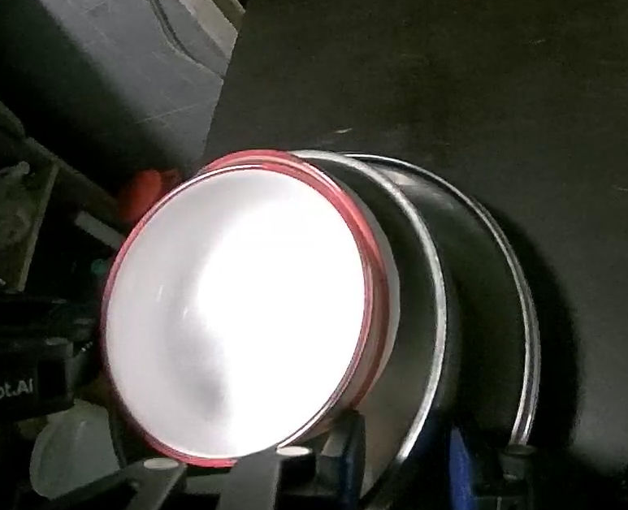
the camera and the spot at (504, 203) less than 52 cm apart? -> yes
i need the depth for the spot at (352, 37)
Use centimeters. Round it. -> 31 cm
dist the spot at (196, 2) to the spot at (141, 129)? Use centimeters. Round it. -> 37 cm
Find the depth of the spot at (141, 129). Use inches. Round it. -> 48 in
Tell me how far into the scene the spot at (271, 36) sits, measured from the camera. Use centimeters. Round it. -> 34 cm
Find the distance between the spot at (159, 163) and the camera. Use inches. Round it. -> 52 in
